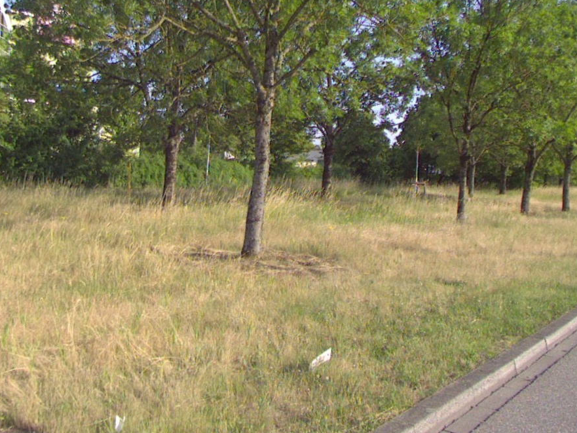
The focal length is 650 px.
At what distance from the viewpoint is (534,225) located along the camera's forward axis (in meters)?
21.5

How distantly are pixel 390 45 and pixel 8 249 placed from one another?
317 inches

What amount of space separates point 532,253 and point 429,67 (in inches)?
423

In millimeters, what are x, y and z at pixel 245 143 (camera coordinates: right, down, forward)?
(-3075, -4866, 45138)

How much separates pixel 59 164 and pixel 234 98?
15.5m

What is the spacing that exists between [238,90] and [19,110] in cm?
1609

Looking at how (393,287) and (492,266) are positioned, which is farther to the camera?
(492,266)

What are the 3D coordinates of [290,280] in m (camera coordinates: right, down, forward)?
(-0.01, 0.89, 9.64)

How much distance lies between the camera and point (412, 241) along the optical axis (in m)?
15.2

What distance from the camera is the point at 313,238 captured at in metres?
14.0

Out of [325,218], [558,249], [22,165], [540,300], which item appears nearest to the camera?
[540,300]

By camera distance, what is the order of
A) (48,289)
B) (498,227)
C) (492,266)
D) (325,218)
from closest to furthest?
(48,289), (492,266), (325,218), (498,227)

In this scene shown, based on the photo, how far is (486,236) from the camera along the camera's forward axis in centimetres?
1736

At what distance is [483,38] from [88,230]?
563 inches

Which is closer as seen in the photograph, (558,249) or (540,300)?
(540,300)

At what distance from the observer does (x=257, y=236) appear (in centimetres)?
1424

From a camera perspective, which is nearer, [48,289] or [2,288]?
[2,288]

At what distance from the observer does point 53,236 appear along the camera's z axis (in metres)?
10.8

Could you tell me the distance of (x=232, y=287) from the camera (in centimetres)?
857

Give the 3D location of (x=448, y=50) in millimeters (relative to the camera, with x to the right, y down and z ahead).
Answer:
(5009, -5147, 21612)

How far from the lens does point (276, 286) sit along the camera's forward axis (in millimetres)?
9289

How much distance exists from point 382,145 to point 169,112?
41.2 metres

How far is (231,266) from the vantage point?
9.31m
